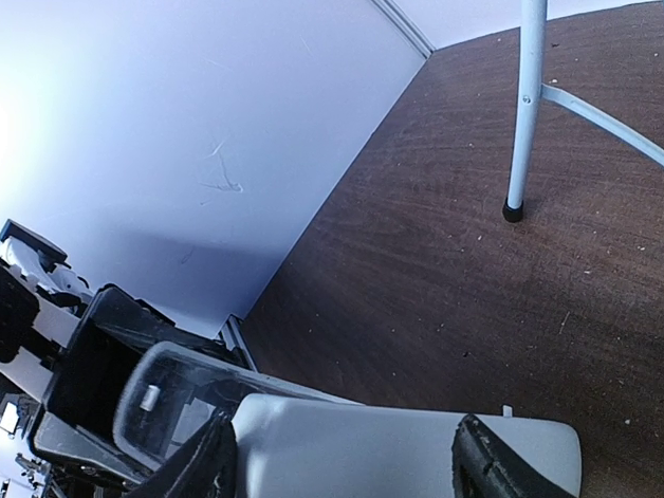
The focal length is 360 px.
Operator: depth from camera for point x=100, y=214
Use inches.
Robot: 21.5in
Operator: Could you estimate how far point x=574, y=398 is from the camera? Use inches.
Robot: 7.4in
Operator: the depth at point x=458, y=260? Use inches.
Robot: 13.4in
Operator: camera distance: point x=551, y=66 less than point x=224, y=62? (yes/no)
Robot: yes
Operator: As seen in the photo, which lies farther from the camera: point x=439, y=142 or point x=624, y=211?
Robot: point x=439, y=142
